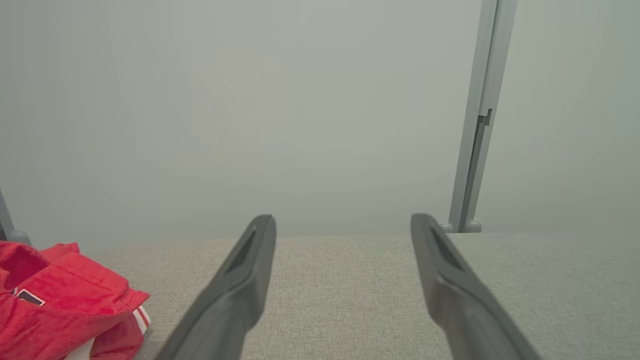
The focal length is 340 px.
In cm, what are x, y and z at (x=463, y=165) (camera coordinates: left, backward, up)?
(-31.2, -72.5, 3.1)

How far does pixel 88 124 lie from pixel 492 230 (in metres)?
0.89

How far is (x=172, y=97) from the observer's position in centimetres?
66.3

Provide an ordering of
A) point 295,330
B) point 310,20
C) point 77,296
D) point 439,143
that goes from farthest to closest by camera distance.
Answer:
point 439,143
point 310,20
point 295,330
point 77,296

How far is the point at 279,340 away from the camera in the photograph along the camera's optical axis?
0.28 m

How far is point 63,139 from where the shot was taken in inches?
26.93

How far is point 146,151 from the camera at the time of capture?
0.70m

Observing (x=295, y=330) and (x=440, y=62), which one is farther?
(x=440, y=62)

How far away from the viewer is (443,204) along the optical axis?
0.75 m

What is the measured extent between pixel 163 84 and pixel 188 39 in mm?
95

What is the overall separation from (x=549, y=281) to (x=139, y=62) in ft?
2.36

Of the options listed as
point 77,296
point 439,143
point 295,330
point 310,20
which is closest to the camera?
point 77,296

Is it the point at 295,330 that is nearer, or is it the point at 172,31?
the point at 295,330

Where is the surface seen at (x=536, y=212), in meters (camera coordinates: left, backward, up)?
(-0.519, -0.771, -0.077)

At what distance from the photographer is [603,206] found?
0.77 metres

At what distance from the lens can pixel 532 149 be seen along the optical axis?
719mm

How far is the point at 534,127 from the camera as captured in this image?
702mm

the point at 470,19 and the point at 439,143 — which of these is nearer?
the point at 470,19

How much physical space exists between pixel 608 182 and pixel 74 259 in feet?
3.26

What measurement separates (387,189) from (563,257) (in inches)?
15.07

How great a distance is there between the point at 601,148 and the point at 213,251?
0.84 m

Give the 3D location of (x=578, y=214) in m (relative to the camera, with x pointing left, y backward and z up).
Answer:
(-0.632, -0.772, -0.083)

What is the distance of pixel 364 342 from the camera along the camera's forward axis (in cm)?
27.2
